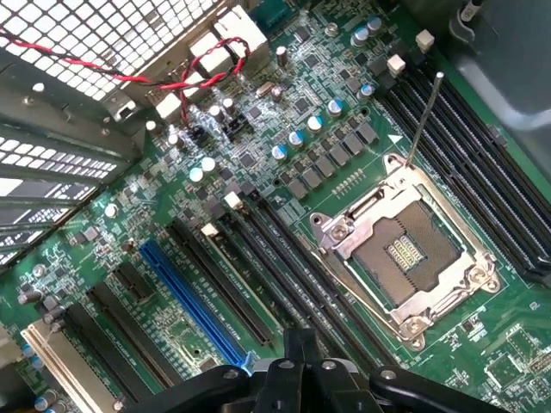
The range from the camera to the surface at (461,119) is 19.7 centimetres.
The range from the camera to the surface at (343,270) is 20.1 centimetres.
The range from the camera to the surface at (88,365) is 20.4 centimetres.
